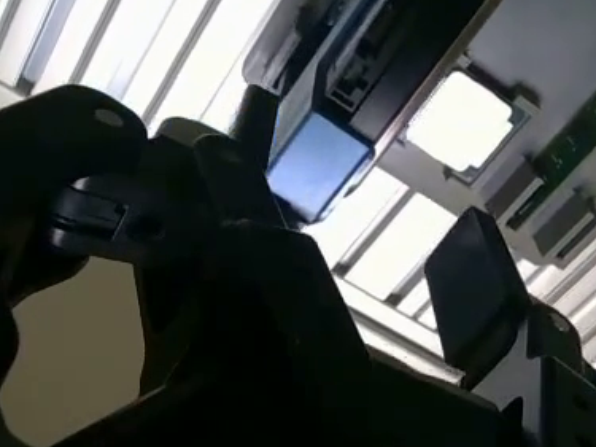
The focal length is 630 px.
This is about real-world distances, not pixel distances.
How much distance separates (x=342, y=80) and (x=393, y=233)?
0.208 metres

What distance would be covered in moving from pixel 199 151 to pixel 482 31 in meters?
0.218

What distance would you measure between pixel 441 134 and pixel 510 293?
0.626 ft

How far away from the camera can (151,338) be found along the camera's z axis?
3.97 inches

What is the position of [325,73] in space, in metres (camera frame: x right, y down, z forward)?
(0.007, -0.040, 0.166)

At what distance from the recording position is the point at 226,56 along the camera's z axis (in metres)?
0.313

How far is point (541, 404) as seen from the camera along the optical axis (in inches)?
3.41

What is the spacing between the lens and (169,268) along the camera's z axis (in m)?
0.104

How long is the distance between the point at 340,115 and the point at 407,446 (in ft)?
0.344

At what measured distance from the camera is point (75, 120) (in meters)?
0.099

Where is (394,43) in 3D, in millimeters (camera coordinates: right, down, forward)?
(24, -44, 152)

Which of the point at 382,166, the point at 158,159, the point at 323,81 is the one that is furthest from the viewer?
the point at 382,166

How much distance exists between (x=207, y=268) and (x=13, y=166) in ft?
0.097

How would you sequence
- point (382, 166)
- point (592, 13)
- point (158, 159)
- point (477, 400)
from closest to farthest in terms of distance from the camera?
point (477, 400)
point (158, 159)
point (592, 13)
point (382, 166)

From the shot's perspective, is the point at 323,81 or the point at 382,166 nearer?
the point at 323,81

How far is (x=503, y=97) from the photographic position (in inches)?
11.48

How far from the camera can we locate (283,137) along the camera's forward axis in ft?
0.552

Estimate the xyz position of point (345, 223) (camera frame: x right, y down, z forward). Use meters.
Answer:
(0.027, 0.000, 0.356)

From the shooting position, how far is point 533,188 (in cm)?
30.4

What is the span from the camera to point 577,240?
32.0cm

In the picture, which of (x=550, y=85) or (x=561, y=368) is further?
(x=550, y=85)

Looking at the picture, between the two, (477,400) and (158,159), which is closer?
(477,400)
